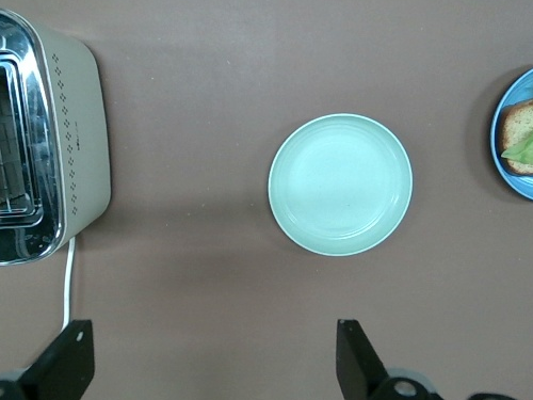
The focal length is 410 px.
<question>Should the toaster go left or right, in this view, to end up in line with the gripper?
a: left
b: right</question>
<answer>b: right</answer>
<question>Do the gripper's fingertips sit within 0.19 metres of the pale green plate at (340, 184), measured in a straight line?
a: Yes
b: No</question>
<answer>b: No</answer>
